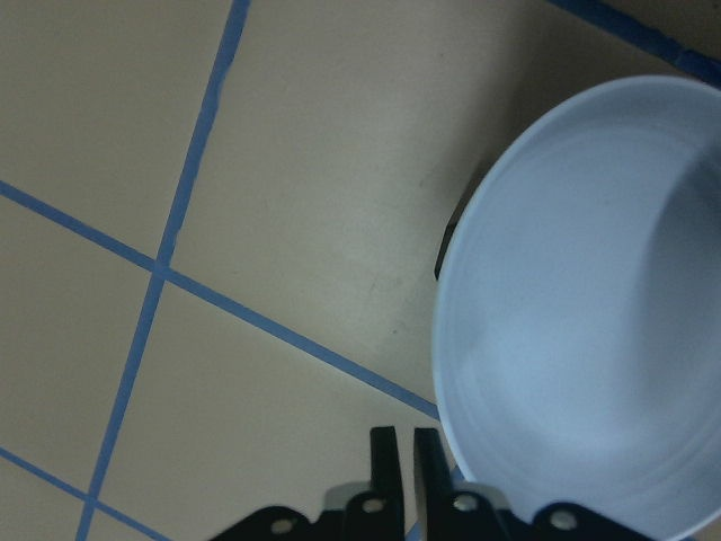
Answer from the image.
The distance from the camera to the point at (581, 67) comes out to 25 cm.
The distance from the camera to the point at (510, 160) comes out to 21 cm.
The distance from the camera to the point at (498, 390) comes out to 26 cm.
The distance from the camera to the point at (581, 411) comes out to 27 cm.
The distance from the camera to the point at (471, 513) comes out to 11 cm.
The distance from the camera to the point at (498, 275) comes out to 25 cm.
